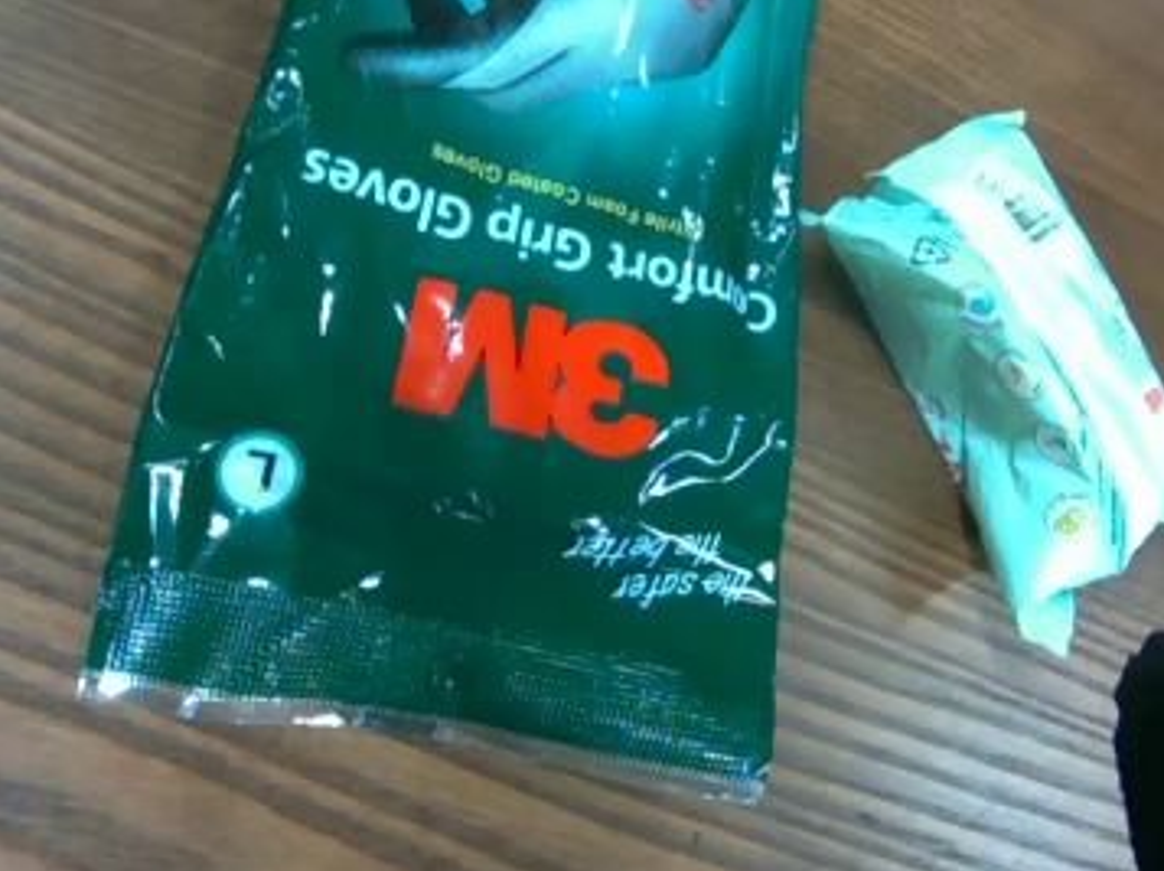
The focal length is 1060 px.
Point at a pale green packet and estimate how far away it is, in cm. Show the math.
Position in the image: (963, 246)
Edge pixels: (916, 156), (1123, 570)
Size in the image = √((1123 − 916)² + (570 − 156)²) = 463 px
True size ≈ 11.1 cm
Distance = focal length × true size ÷ size in the image = 1060 × 11.1 ÷ 463 = 25.4 cm
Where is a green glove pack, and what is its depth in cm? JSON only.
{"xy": [448, 546], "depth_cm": 21.2}
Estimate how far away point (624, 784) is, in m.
0.228
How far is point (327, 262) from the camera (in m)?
0.217
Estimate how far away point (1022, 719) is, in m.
0.271
